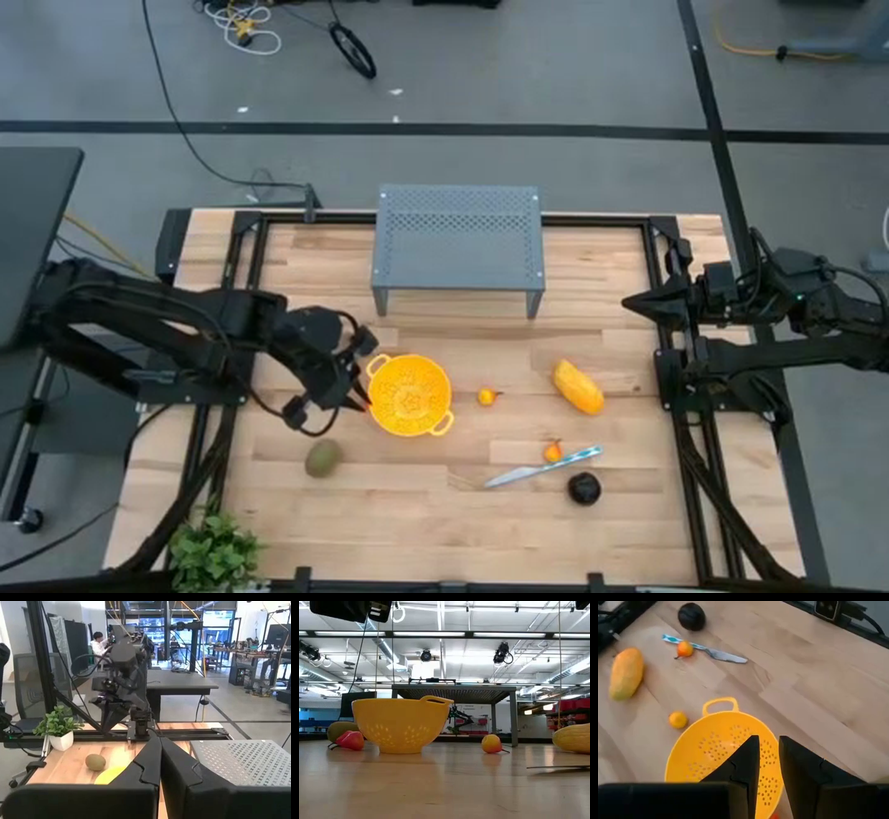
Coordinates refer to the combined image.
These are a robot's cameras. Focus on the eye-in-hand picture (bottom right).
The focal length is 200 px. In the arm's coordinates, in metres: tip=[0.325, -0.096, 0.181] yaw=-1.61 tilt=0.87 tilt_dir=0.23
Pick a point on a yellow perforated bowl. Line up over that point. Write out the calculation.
Yellow perforated bowl: at (712, 744)
Where the gripper would land: (799, 785)
Offset right in the picture: about -0.118 m
Offset up in the picture: about 0.058 m
Picture right, in the arm's axes = (cos(yaw), sin(yaw)) = (cos(-1.61), sin(-1.61)) = (-0.039, -0.999)
Picture up, in the arm's axes = (-sin(yaw), cos(yaw)) = (0.999, -0.039)
Move = offset right * picture right + offset up * picture up = -0.118 * (-0.039, -0.999) + 0.058 * (0.999, -0.039) = (0.063, 0.116) m
Goal = tip + move = (0.325, -0.096) + (0.063, 0.116) = (0.388, 0.020) m
Distance to move = sqrt(0.063^2 + 0.116^2) = 0.132 m
Lined up before moving (within 0.02 m)? 0.132 >= 0.02, so no
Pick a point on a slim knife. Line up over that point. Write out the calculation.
Slim knife: at (708, 652)
Where the gripper would land: (799, 785)
Offset right in the picture: about -0.155 m
Offset up in the picture: about 0.262 m
Picture right, in the arm's axes = (cos(yaw), sin(yaw)) = (cos(-1.61), sin(-1.61)) = (-0.039, -0.999)
Picture up, in the arm's axes = (-sin(yaw), cos(yaw)) = (0.999, -0.039)
Move = offset right * picture right + offset up * picture up = -0.155 * (-0.039, -0.999) + 0.262 * (0.999, -0.039) = (0.268, 0.145) m
Goal = tip + move = (0.325, -0.096) + (0.268, 0.145) = (0.593, 0.049) m
Distance to move = sqrt(0.268^2 + 0.145^2) = 0.305 m
Lined up before moving (within 0.02 m)? 0.305 >= 0.02, so no
